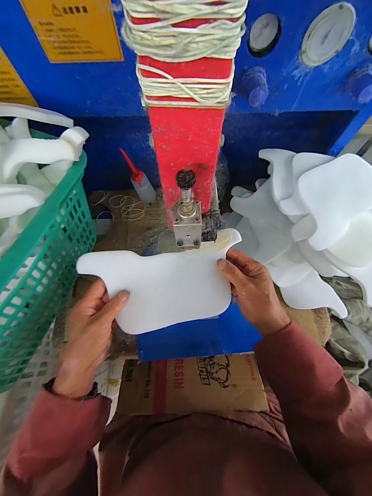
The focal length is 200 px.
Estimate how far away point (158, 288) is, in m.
0.310
